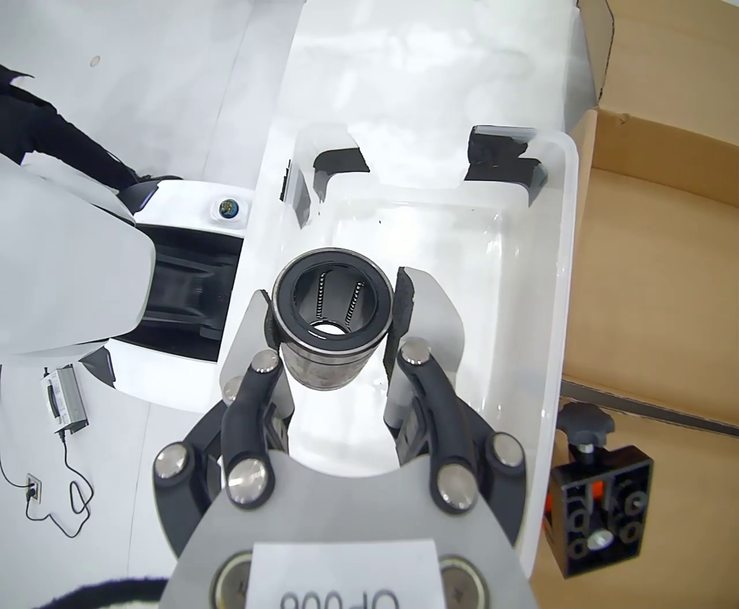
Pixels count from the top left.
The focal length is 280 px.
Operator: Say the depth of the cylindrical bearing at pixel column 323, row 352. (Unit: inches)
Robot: About 4.1 inches from the camera.
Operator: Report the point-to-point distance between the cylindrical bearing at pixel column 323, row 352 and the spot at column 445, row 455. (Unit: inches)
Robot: About 2.2 inches apart.
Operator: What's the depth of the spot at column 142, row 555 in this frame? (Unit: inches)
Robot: Depth: 37.6 inches.
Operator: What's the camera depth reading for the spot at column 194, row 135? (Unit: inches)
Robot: It's roughly 42.6 inches from the lens.
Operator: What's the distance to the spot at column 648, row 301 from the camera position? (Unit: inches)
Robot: 9.0 inches, roughly.
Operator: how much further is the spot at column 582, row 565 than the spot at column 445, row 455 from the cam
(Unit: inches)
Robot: About 4.4 inches.
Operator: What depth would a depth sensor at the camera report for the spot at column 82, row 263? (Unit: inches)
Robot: The spot at column 82, row 263 sits about 11.2 inches away.
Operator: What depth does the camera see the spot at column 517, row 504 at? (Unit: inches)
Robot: That's 2.4 inches.
